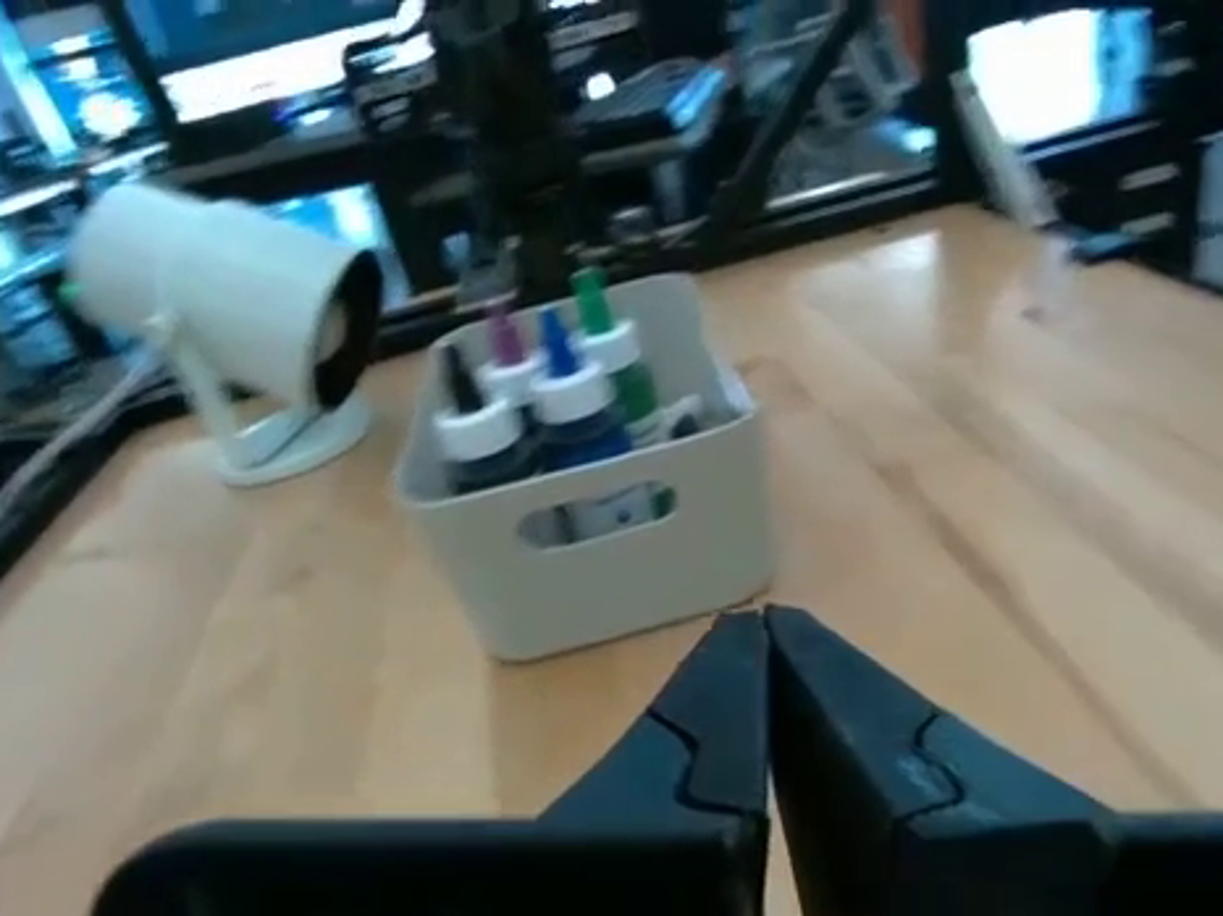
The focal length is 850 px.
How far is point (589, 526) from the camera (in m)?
0.33
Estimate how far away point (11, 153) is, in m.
3.53
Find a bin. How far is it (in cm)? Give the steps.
Location: (620, 539)
Edge pixels: (426, 545), (758, 413)
Size in the image = √((758 - 426)² + (545 - 413)²) = 357 px
True size ≈ 12.7 cm
Depth = focal length · true size / size in the image = 850 · 12.7 / 357 = 30.2 cm
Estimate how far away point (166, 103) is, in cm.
110.6
